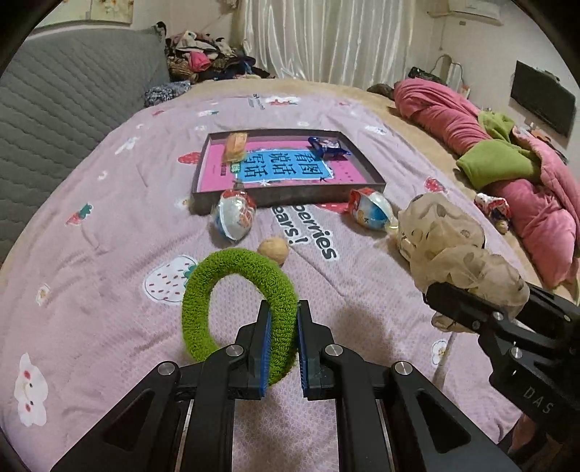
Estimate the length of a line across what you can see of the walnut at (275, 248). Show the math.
Actual span ≈ 3.2 cm
Edge pixels: (262, 240), (288, 256)
Apparent span = √((288 − 262)² + (256 − 240)²) = 31 px
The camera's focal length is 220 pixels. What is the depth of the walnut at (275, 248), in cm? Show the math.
Distance from the camera = focal length × actual span / apparent span = 220 × 3.2 / 31 = 22.7 cm
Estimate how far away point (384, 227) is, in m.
0.270
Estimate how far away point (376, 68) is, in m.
2.023
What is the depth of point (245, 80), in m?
1.176
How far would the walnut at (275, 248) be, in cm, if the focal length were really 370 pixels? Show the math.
Distance from the camera = focal length × actual span / apparent span = 370 × 3.2 / 31 = 38.2 cm
